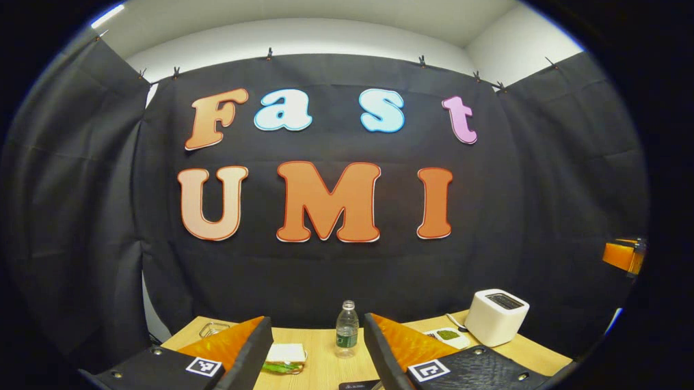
Quick one: depth of the point at (401, 214) in inches?
29.7 inches
Quick one: depth of the point at (476, 306) in inches?
20.8 inches
Quick one: depth of the point at (152, 274) in inches?
23.0 inches
Quick one: depth of the point at (162, 177) in inches?
26.8 inches
Quick one: depth of the point at (264, 209) in inches?
28.3 inches
Quick one: depth of the point at (494, 136) in inches?
30.3 inches
